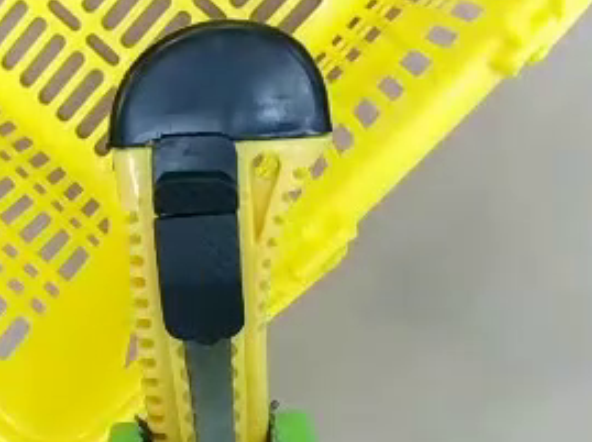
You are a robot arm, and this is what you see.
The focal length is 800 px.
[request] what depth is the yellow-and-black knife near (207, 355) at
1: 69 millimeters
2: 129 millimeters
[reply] 2
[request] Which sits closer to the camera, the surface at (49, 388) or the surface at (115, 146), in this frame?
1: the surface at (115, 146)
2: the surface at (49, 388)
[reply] 1
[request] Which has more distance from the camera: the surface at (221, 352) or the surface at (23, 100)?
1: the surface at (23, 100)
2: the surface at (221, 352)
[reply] 1
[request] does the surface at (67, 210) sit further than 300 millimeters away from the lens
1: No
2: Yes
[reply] 2
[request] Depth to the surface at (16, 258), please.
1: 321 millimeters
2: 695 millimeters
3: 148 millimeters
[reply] 1
